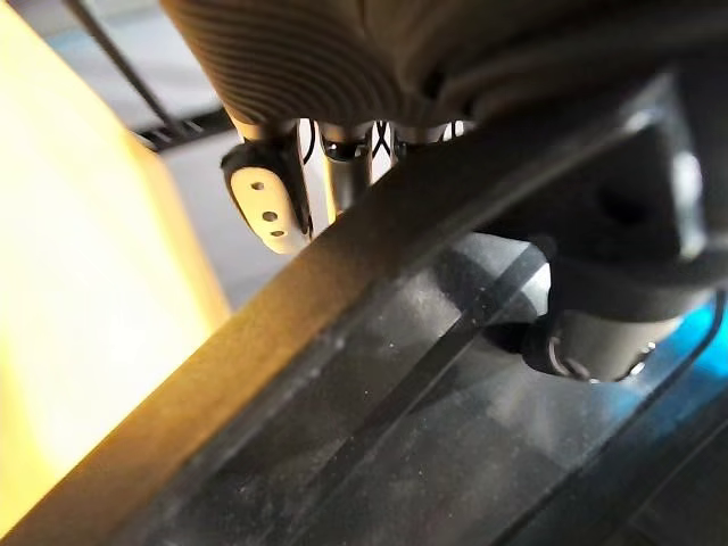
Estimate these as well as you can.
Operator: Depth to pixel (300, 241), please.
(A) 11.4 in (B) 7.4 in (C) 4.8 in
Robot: C
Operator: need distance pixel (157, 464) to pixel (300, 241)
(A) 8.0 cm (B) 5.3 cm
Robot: A
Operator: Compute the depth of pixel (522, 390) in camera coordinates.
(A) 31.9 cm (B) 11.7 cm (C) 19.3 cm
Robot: B
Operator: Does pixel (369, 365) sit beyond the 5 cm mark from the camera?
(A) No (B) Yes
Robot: B
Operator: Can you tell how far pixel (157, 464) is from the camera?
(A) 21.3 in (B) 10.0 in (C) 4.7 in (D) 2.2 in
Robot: D
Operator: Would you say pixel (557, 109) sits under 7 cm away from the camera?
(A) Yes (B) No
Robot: A
